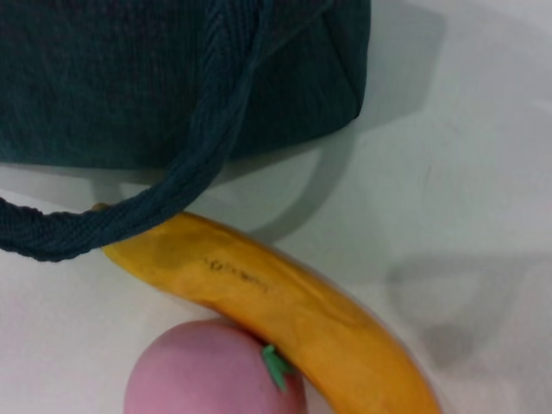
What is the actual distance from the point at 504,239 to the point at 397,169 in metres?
0.057

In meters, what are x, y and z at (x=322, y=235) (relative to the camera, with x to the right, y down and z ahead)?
(0.019, 0.012, 0.240)

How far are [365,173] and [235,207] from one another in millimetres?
65

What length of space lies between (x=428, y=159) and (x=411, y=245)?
0.146 feet

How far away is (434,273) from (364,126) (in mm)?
79

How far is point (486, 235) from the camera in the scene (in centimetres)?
23.8

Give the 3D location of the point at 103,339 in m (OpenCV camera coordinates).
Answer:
(-0.080, 0.058, 0.235)

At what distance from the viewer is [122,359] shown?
0.759ft

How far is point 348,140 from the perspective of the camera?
25.7 cm

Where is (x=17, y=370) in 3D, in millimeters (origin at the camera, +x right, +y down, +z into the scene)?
(-116, 71, 231)

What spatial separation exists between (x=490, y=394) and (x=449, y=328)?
0.030 meters

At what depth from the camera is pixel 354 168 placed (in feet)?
0.829

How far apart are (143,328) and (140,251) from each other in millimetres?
40

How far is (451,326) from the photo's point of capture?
0.224 m

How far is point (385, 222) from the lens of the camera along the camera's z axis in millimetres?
243

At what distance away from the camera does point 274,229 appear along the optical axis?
0.793 feet

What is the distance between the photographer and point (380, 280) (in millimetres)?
232

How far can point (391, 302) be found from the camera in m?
0.228
